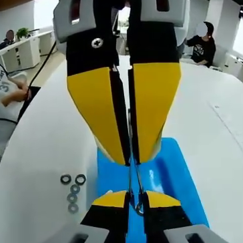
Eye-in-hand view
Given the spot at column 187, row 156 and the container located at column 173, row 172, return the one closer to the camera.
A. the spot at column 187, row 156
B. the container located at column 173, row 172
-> B
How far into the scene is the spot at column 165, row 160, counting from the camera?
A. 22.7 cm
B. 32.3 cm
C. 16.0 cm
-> A
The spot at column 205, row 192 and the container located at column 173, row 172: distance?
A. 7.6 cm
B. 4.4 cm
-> A
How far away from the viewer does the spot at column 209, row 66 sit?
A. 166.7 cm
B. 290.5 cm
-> A
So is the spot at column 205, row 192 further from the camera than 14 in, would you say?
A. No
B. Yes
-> A
